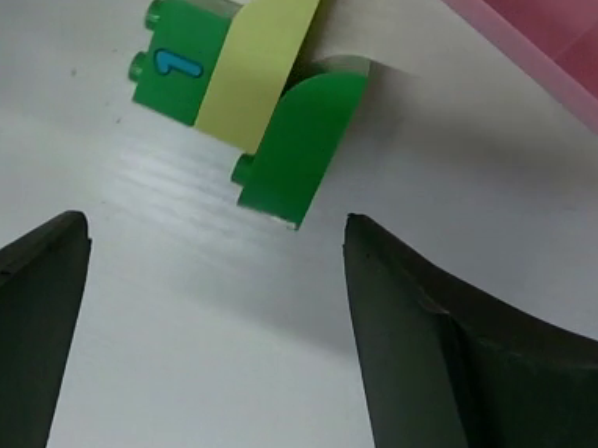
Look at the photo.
Put a dot at the midpoint of the dark green studded plastic brick located at (165, 60) and the pale yellow curved brick located at (263, 60): is the dark green studded plastic brick located at (165, 60) to the dot's right or left?
left
Claim one: the dark green studded plastic brick located at (165, 60) sits left of the pale yellow curved brick located at (263, 60). Claim two: the dark green studded plastic brick located at (165, 60) sits right of the pale yellow curved brick located at (263, 60). Which claim is true, the first claim or the second claim?
the first claim
